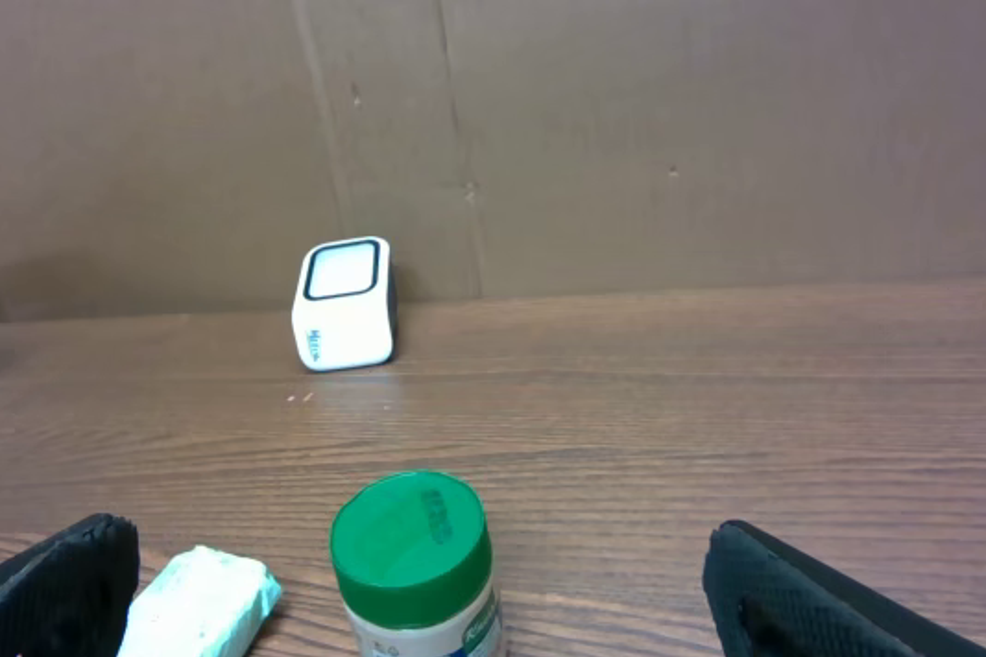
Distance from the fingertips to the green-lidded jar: 15 centimeters.
